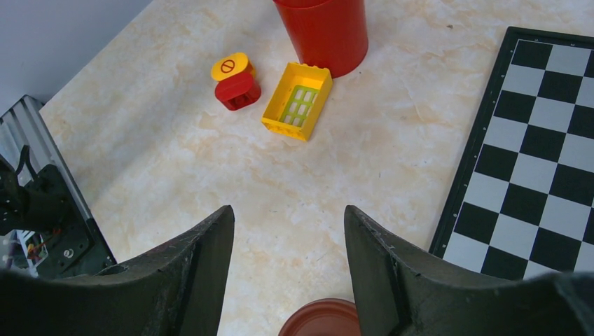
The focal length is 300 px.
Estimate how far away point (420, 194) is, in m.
0.360
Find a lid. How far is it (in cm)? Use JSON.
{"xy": [326, 318], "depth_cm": 28.9}
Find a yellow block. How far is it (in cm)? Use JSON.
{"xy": [234, 64], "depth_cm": 45.7}
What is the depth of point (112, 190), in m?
0.493
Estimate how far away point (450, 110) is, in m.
0.379
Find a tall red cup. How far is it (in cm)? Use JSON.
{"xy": [324, 22], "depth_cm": 34.8}
